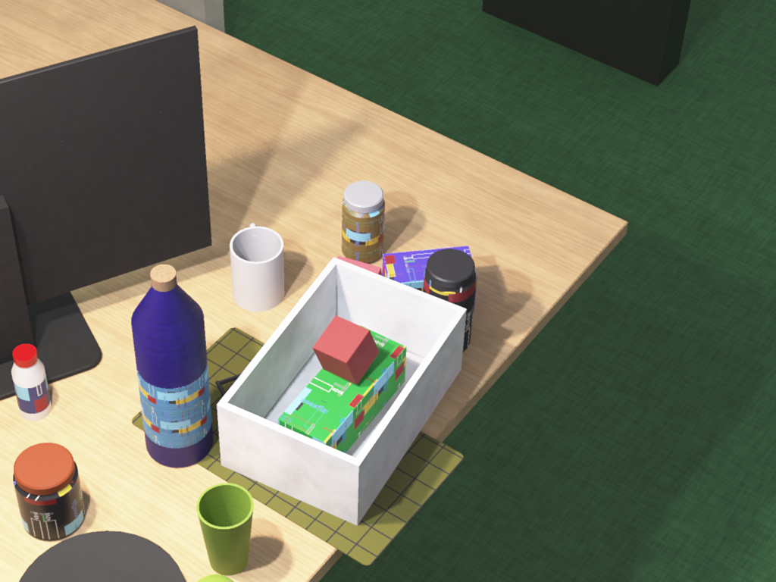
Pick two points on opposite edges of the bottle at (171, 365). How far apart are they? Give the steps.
Physical size ≈ 8.6 cm
Opposite edges: (136, 368), (207, 363)
Size in the image = √((207 − 136)² + (368 − 363)²) = 71 px
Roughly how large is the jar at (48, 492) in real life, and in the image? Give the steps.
Physical size ≈ 12.0 cm
Opposite edges: (40, 444), (56, 538)
Size in the image = √((56 − 40)² + (538 − 444)²) = 95 px
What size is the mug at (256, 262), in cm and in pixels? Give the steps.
Physical size ≈ 12.2 cm
Opposite edges: (255, 224), (258, 310)
Size in the image = √((258 − 255)² + (310 − 224)²) = 86 px
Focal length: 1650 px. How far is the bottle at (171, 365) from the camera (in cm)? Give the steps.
Distance from the camera = focal length × physical size ÷ size in the image = 1650 × 8.6 ÷ 71 = 199.9 cm
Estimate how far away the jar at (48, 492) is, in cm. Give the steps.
Distance from the camera = focal length × physical size ÷ size in the image = 1650 × 12.0 ÷ 95 = 208.4 cm
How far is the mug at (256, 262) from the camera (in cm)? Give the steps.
Distance from the camera = focal length × physical size ÷ size in the image = 1650 × 12.2 ÷ 86 = 234.1 cm
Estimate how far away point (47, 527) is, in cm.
202.3
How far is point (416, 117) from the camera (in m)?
3.816
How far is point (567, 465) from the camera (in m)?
3.109
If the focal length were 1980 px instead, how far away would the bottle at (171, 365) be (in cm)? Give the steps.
Distance from the camera = focal length × physical size ÷ size in the image = 1980 × 8.6 ÷ 71 = 239.8 cm
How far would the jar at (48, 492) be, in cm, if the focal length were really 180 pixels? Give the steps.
Distance from the camera = focal length × physical size ÷ size in the image = 180 × 12.0 ÷ 95 = 22.7 cm
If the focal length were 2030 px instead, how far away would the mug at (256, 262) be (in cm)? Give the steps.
Distance from the camera = focal length × physical size ÷ size in the image = 2030 × 12.2 ÷ 86 = 288.0 cm
